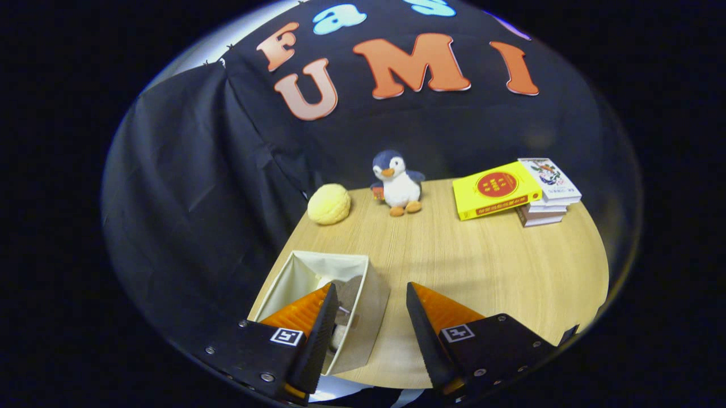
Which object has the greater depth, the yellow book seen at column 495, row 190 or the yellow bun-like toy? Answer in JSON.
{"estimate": "yellow bun-like toy"}
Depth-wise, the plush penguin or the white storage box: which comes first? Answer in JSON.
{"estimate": "white storage box"}
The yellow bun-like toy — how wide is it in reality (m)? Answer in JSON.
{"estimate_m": 0.147}
